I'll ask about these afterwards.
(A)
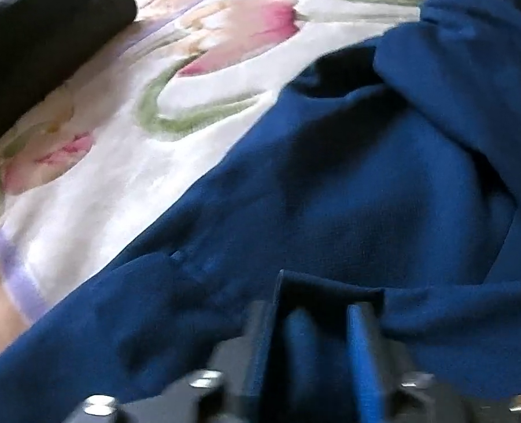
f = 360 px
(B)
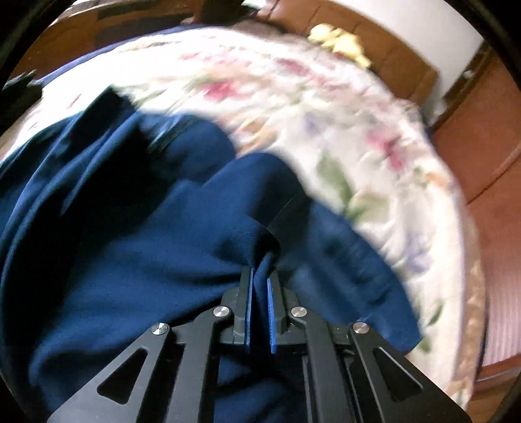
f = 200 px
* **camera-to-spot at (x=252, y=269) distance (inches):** 5
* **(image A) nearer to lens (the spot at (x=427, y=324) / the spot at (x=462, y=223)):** spot at (x=427, y=324)
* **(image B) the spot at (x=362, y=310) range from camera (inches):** 6
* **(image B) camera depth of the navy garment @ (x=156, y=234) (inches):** 6
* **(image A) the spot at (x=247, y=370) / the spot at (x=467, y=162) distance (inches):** 5
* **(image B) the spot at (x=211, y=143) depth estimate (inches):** 8
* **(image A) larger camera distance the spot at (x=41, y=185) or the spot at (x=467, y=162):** spot at (x=41, y=185)
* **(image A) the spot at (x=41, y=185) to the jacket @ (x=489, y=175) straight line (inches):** 10
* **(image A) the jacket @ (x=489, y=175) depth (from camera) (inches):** 5
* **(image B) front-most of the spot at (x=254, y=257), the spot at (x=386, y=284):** spot at (x=254, y=257)
